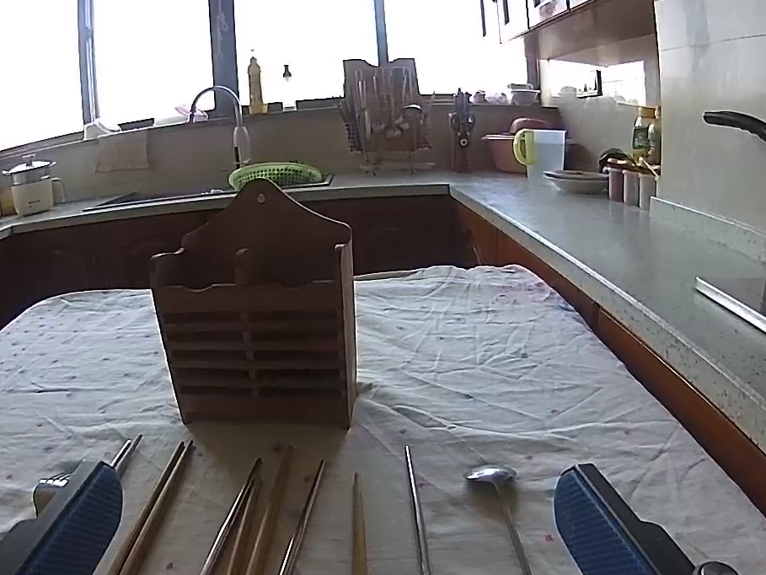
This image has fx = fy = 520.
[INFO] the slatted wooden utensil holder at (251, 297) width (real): 6 inches
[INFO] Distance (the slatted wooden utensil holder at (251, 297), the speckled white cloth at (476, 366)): 9 inches
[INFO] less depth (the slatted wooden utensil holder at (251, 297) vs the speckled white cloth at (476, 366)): The slatted wooden utensil holder
